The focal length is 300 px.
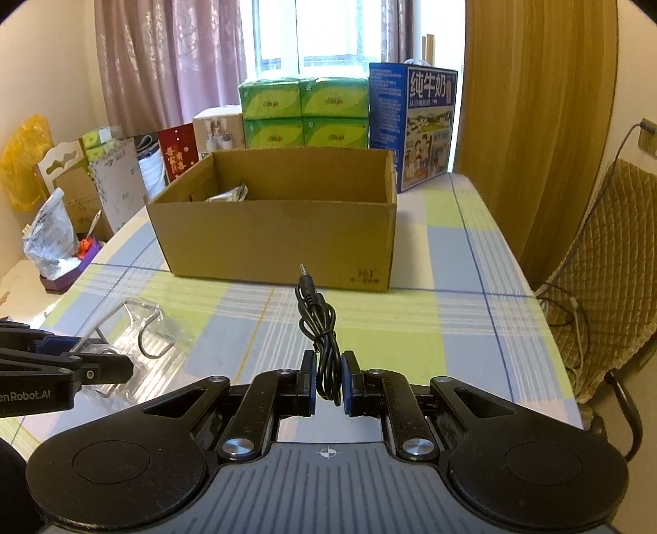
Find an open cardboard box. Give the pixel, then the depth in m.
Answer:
(279,242), 0.380 m

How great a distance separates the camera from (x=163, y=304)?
0.409m

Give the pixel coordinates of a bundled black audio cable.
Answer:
(317,328)

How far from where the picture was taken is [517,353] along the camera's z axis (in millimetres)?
315

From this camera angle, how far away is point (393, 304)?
1.294 feet

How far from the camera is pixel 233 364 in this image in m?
0.329

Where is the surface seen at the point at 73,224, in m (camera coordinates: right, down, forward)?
(-1.151, -0.265, 1.030)

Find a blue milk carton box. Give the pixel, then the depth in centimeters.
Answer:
(423, 124), 57.1 centimeters

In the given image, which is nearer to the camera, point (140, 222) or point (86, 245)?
point (140, 222)

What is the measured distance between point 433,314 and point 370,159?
28.5 cm

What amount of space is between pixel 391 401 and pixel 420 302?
0.339m

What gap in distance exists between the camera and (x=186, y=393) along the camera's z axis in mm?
73

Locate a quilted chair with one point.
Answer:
[604,296]

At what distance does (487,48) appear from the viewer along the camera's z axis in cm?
49.3

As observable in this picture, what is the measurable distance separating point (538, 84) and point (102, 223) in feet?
5.322

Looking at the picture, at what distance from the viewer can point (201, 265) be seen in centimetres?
42.9

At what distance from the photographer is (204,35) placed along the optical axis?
110.5 cm

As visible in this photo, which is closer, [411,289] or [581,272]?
[411,289]

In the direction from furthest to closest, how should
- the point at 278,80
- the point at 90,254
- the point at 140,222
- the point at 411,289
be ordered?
the point at 90,254 > the point at 140,222 > the point at 278,80 > the point at 411,289

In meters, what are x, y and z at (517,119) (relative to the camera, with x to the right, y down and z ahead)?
(0.497, -0.421, 0.595)

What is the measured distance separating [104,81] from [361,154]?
1.958 metres
